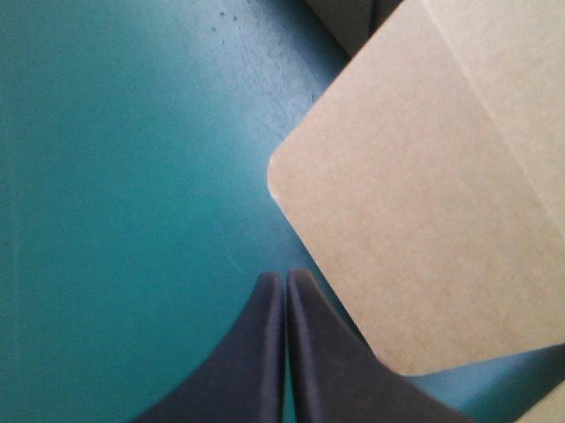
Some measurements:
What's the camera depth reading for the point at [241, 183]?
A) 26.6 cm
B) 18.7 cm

A

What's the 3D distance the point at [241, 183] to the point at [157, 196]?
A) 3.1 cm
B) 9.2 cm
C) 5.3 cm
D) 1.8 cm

C

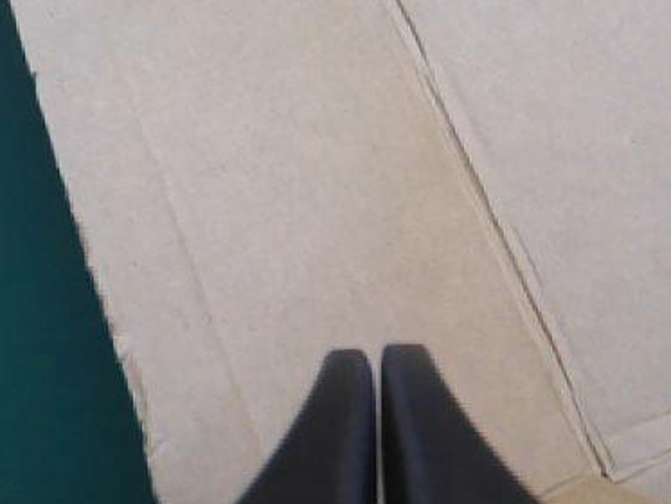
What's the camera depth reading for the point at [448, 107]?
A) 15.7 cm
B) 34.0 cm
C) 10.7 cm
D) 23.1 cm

D

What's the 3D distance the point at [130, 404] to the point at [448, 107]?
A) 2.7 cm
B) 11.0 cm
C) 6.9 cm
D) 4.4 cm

B

